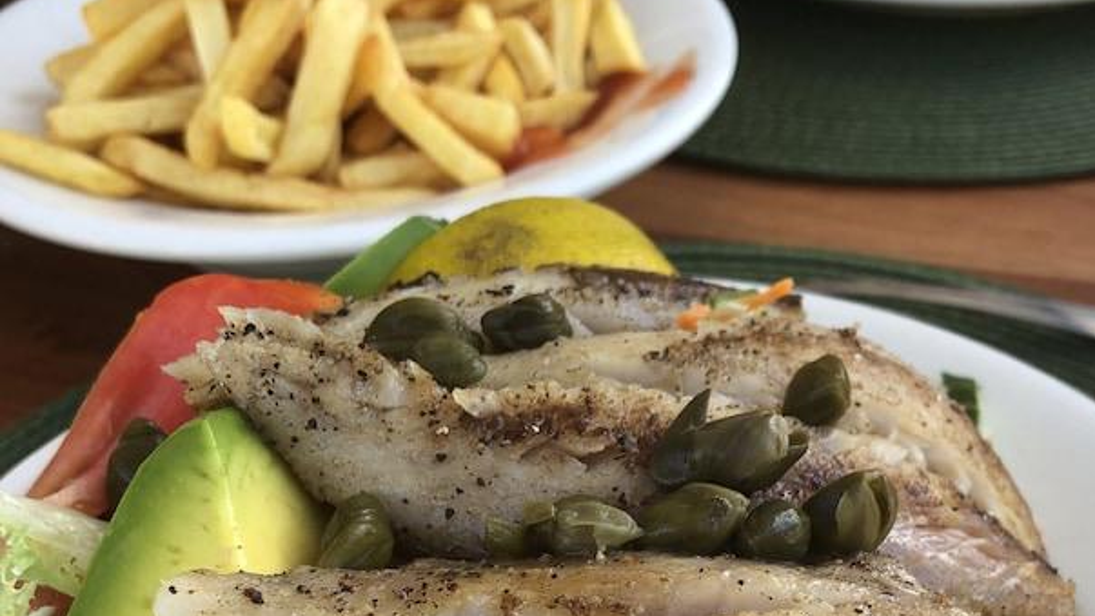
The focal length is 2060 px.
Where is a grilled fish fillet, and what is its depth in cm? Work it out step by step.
Pixel: (603, 433)
Edges: (175, 367), (1025, 513)
Apparent span = √((1025 − 175)² + (513 − 367)²) = 862 px
True span ≈ 17.8 cm
Depth = focal length × true span ÷ apparent span = 2060 × 17.8 ÷ 862 = 42.5 cm
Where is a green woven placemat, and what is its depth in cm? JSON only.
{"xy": [986, 62], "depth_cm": 72.3}
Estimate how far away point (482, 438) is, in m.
0.423
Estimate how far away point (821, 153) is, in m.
0.664
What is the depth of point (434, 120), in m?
0.593
